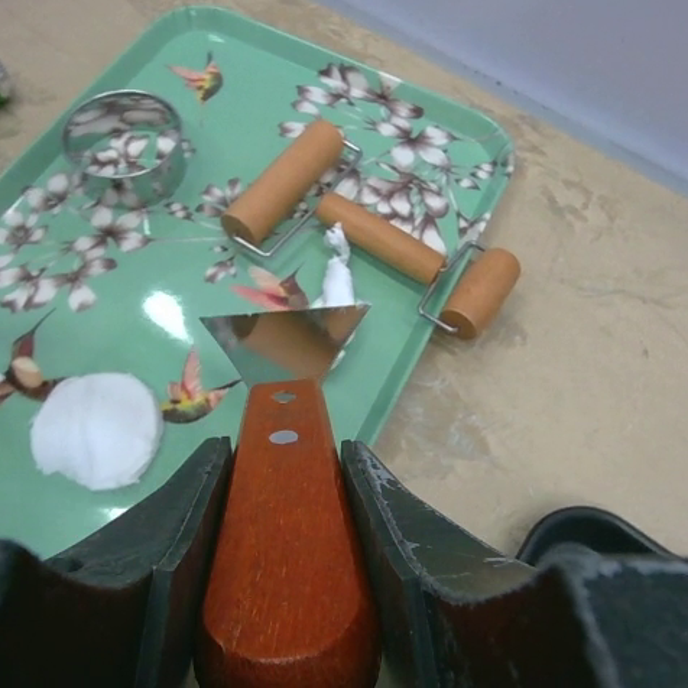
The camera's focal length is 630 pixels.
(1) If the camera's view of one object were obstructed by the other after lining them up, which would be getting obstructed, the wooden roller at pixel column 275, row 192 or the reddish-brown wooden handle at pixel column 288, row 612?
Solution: The wooden roller.
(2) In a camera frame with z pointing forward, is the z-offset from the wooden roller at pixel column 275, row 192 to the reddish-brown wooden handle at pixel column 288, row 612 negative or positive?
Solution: Negative.
